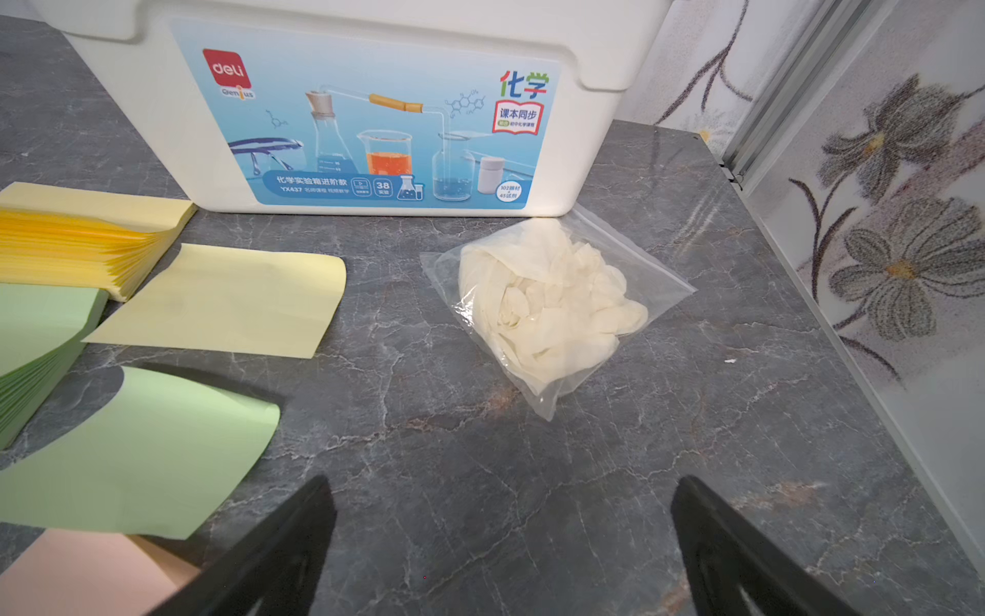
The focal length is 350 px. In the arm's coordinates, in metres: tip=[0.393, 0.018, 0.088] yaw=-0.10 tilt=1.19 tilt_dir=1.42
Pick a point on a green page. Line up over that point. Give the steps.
Green page: pixel (152, 463)
Spot straight below the gripper: (480, 547)
Offset right in the image ≈ -0.147 m
Offset up in the image ≈ 0.024 m
Image right, in the arm's axes = (cos(yaw), sin(yaw)) = (cos(-0.10), sin(-0.10)) = (0.995, -0.100)
Image up, in the arm's axes = (-sin(yaw), cos(yaw)) = (0.100, 0.995)
Move = offset right × image right + offset up × image up = -0.147 × (0.995, -0.100) + 0.024 × (0.100, 0.995) = (-0.144, 0.039) m
Goal = tip + move = (0.393, 0.018) + (-0.144, 0.039) = (0.249, 0.057) m
Distance to move = √((-0.144)² + 0.039²) = 0.149 m
Lined up before the move (within 0.02 m)? 0.149 ≥ 0.02, so no
